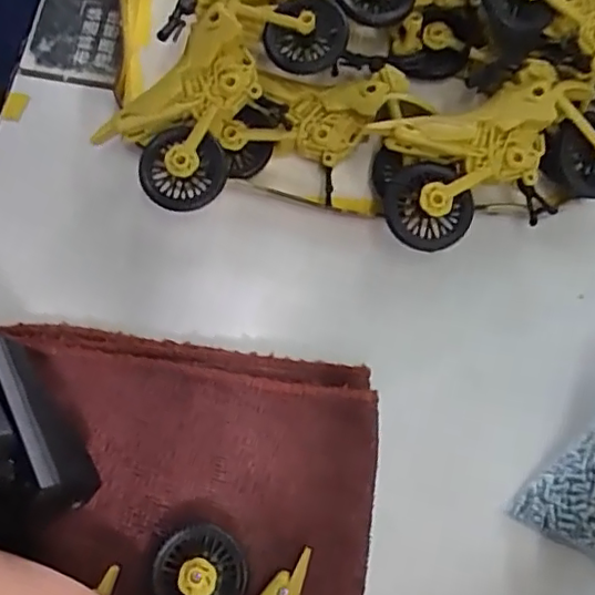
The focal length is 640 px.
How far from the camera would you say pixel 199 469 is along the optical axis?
26.2 cm

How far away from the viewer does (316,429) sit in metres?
0.266

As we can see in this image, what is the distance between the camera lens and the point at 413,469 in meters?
0.274

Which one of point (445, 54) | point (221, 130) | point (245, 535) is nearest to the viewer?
point (245, 535)

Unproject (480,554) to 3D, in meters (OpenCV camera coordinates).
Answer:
(0.075, 0.107, 0.265)

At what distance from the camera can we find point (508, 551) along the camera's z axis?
26.7 centimetres

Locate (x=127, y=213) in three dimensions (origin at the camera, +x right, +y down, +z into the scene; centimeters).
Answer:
(-8.0, -3.9, 29.5)

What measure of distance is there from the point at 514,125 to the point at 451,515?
170mm

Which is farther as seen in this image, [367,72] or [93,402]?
[367,72]

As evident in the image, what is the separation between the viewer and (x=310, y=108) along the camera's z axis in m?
0.294

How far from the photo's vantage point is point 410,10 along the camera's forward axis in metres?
0.299

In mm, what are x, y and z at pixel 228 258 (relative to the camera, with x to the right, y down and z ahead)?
(-32, -18, 292)

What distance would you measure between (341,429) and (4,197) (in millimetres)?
189

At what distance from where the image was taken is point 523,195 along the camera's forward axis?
0.293 metres

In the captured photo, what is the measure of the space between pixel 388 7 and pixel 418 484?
212mm

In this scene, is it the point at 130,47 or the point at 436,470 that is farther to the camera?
the point at 130,47

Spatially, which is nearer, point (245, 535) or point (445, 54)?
point (245, 535)

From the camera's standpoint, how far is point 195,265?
290 mm

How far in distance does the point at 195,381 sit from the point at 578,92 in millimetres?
215

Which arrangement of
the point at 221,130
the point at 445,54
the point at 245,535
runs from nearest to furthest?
the point at 245,535 → the point at 221,130 → the point at 445,54

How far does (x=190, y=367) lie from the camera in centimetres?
27.0

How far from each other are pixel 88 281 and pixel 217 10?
13.3cm

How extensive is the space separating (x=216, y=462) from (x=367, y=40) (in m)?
0.224
